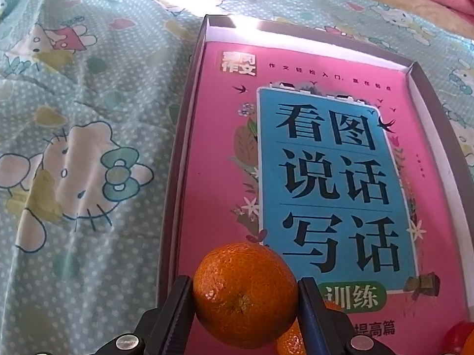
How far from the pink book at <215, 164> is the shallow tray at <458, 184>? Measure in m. 0.200 metres.
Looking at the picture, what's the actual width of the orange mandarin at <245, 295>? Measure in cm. 3.7 centimetres.
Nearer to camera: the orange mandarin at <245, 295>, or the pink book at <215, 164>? The orange mandarin.
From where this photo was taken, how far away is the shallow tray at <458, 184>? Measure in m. 0.211 metres.
